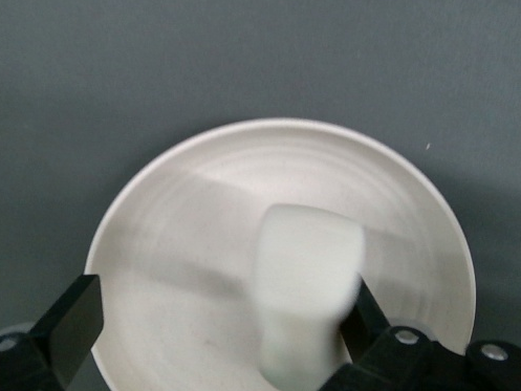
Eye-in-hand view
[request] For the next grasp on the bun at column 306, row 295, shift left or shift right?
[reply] Right
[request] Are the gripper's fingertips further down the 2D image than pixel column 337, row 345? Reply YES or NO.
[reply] NO
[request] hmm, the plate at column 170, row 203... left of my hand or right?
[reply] Left
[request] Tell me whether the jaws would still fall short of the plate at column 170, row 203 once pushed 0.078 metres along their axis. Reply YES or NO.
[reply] NO
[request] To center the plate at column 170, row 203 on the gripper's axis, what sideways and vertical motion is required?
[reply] 0.030 metres to the left and 0.027 metres up
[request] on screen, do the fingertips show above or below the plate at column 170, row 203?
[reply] Below
